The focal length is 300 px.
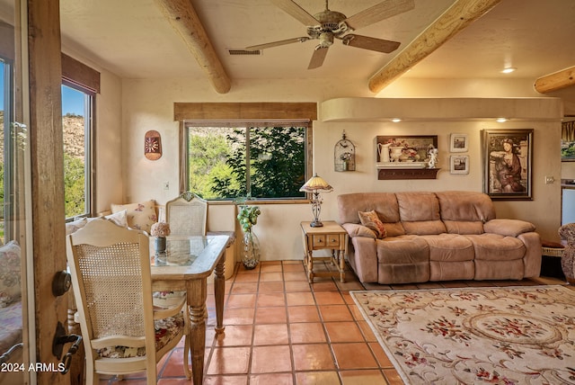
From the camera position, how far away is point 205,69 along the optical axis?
3.44 metres

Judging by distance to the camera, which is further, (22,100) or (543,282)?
(543,282)

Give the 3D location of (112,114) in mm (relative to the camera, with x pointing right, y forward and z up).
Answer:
(-2412, 4164, 1073)

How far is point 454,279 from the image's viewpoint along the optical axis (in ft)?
11.7

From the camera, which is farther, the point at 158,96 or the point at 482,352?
the point at 158,96

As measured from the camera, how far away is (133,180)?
4.43 metres

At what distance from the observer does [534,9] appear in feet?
8.54

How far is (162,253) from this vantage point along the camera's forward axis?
2109mm

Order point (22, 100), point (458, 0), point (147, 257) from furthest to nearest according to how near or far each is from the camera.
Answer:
point (458, 0) → point (147, 257) → point (22, 100)

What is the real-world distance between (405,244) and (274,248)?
1902 mm

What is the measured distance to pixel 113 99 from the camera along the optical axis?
4.18 metres

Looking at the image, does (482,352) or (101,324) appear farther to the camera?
(482,352)

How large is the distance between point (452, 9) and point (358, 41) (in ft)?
2.95

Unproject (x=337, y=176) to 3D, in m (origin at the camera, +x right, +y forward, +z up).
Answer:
(0.75, 4.55, 0.24)

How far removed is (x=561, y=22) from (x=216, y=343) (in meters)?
4.27

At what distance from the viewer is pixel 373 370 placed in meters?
2.05

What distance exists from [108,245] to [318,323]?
1942 mm

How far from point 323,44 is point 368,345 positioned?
2326mm

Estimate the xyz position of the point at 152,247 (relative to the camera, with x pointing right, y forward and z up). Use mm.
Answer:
(-1015, 2264, -415)

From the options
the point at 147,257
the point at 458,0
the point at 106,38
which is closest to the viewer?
the point at 147,257

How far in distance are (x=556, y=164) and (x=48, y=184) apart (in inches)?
241

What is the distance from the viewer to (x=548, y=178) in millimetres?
4617

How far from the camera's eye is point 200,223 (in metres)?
3.17
